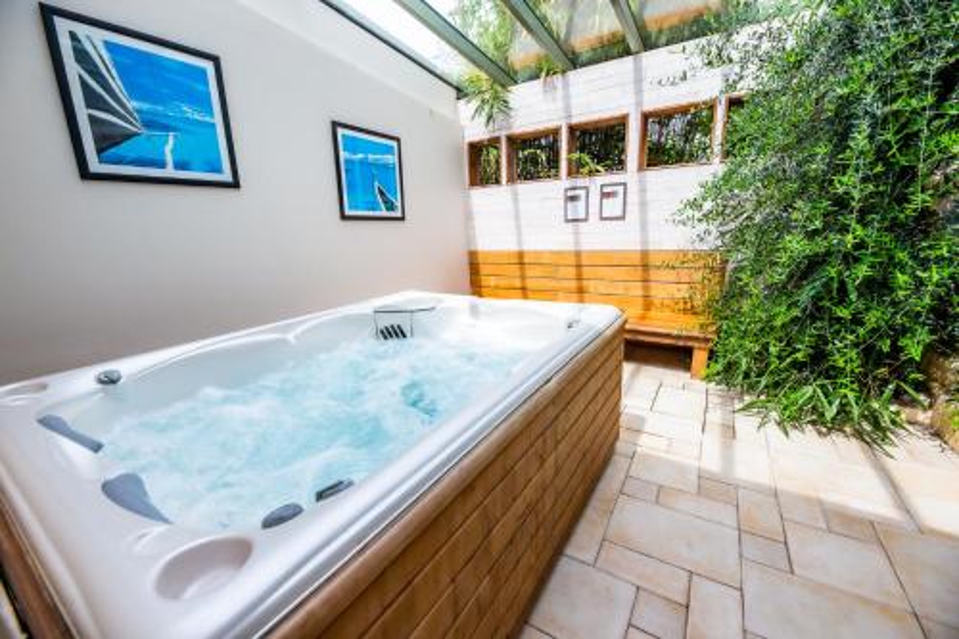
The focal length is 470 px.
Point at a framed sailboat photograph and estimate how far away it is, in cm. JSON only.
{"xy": [369, 173], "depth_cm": 308.8}
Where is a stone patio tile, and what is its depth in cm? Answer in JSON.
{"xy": [676, 540], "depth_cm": 165.8}
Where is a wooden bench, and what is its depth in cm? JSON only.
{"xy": [614, 283], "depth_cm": 341.9}
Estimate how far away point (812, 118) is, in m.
2.113
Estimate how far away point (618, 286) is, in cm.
340.9
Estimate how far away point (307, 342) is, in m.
2.218
